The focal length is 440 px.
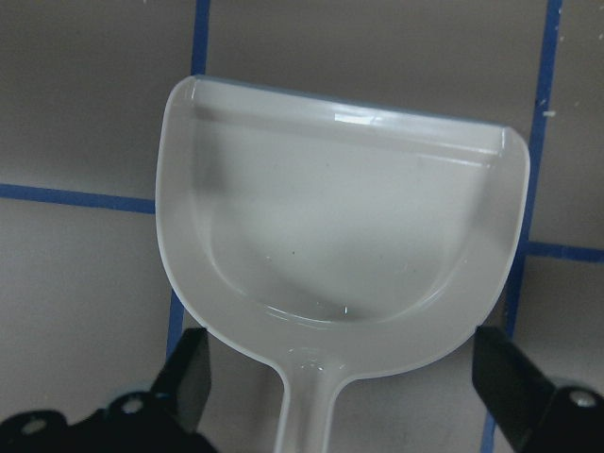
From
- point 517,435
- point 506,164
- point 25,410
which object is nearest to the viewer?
point 517,435

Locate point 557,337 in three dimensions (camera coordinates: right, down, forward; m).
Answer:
(0.178, 0.081, 0.316)

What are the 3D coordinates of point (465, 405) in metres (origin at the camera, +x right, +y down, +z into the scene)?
(0.113, 0.131, 0.320)

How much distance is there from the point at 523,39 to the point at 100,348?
0.365 metres

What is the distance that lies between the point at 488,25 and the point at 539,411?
0.273 metres

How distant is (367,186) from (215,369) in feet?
0.554

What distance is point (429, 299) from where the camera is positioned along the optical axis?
0.305 m

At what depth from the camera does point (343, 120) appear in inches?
11.78

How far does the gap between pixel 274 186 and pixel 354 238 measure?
0.066 meters

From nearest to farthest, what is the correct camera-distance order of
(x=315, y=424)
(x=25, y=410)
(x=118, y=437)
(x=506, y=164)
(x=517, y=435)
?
(x=118, y=437) < (x=517, y=435) < (x=315, y=424) < (x=506, y=164) < (x=25, y=410)

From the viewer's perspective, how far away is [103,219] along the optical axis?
307 millimetres

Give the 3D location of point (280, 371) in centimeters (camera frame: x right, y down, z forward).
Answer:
(-1.7, 8.6, 25.9)

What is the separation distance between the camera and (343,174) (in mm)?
303

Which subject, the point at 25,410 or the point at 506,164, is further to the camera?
the point at 25,410

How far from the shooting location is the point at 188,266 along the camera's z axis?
0.285 m

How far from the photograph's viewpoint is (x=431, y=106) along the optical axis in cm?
30.2

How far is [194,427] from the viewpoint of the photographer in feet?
0.396

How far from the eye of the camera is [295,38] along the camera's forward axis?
298 millimetres

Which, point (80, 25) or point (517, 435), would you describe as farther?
point (80, 25)

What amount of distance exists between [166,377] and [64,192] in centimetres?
24.4

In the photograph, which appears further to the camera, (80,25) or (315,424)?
(80,25)

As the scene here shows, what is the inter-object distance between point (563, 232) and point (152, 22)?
31.8 cm

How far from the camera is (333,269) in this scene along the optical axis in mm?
309
